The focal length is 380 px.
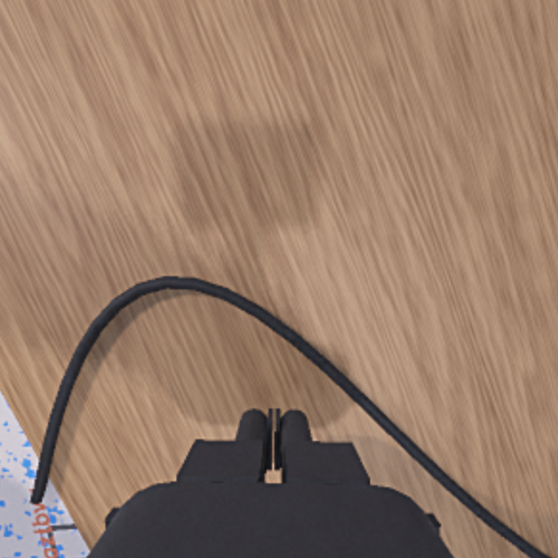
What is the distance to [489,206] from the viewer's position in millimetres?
183

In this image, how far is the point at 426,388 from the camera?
0.591 ft

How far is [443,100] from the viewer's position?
18.4cm

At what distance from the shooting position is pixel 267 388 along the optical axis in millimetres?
182

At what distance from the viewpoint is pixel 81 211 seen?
0.610ft

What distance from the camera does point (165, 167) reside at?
0.610 feet
